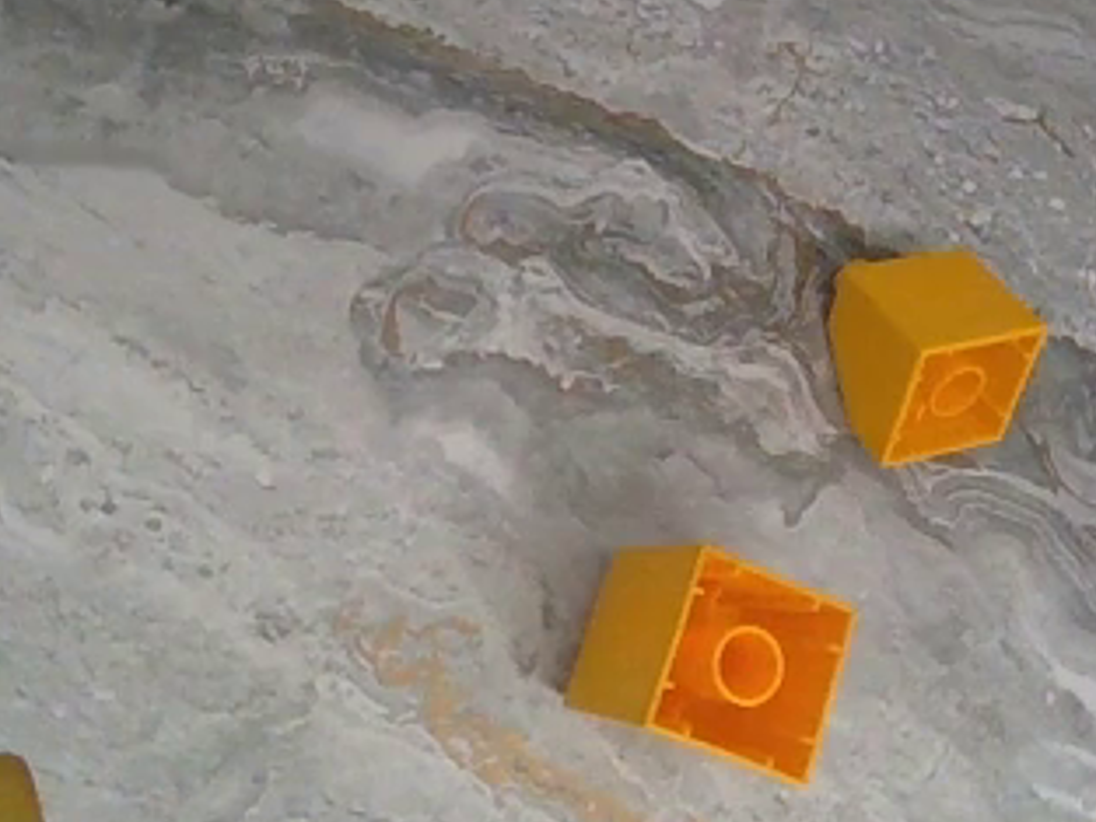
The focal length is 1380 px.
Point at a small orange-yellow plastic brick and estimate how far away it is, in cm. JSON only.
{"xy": [712, 655], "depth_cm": 22.9}
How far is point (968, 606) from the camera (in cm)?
29.5
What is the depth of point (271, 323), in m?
0.254
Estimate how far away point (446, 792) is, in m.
0.249
